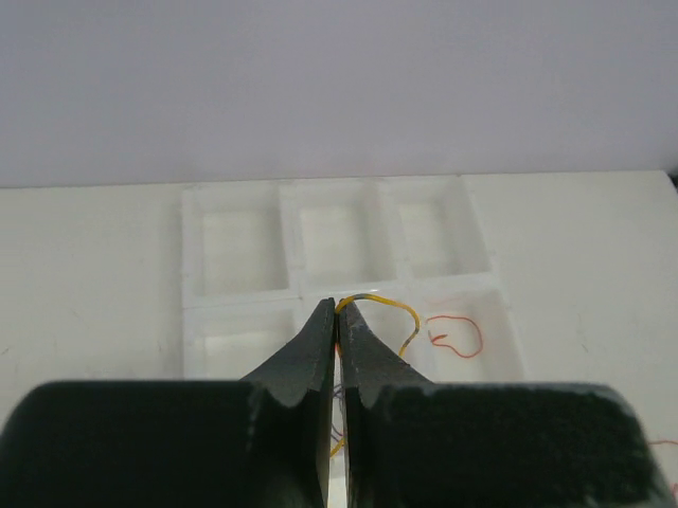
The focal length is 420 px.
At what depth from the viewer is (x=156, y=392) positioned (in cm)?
3.3

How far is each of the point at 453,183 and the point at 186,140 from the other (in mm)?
356

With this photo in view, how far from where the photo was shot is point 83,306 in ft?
1.57

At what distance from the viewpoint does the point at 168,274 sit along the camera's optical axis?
0.51 metres

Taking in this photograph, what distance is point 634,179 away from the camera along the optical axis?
0.71 m

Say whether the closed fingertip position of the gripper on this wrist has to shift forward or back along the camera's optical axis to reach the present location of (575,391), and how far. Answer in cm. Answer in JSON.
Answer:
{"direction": "back", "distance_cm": 11.7}

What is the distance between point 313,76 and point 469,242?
285mm

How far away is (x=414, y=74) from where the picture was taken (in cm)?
45.2

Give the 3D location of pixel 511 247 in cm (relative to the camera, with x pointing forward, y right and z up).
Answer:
(61.0, 24.9, 2.0)

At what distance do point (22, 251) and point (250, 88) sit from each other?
340 mm

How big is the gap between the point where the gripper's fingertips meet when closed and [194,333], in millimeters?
311

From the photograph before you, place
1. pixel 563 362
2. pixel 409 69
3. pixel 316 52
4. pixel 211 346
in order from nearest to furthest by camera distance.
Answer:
pixel 316 52 < pixel 409 69 < pixel 211 346 < pixel 563 362

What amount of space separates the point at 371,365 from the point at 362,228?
497 mm

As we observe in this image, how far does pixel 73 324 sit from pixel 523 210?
632 millimetres

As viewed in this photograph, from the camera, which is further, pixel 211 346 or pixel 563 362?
pixel 563 362

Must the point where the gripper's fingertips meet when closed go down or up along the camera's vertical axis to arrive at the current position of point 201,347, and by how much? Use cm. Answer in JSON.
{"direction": "down", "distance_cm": 7.7}

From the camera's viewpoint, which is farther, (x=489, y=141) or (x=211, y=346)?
(x=489, y=141)

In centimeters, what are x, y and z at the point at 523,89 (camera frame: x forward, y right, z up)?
(49.7, 22.0, 20.7)

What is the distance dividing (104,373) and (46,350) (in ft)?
0.23

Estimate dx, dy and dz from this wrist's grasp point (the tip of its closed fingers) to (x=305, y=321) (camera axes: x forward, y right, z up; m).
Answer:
(0.285, -0.036, -0.046)

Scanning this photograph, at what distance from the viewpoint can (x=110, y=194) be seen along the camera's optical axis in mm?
542

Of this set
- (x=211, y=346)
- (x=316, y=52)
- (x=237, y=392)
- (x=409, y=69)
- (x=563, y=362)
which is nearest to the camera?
(x=237, y=392)

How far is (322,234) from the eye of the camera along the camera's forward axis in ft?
1.85

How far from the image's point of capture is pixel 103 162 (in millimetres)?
504

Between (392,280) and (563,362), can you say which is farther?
(563,362)

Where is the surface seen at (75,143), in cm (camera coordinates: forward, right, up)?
(46.8, -30.2, 13.4)

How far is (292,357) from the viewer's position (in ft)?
0.30
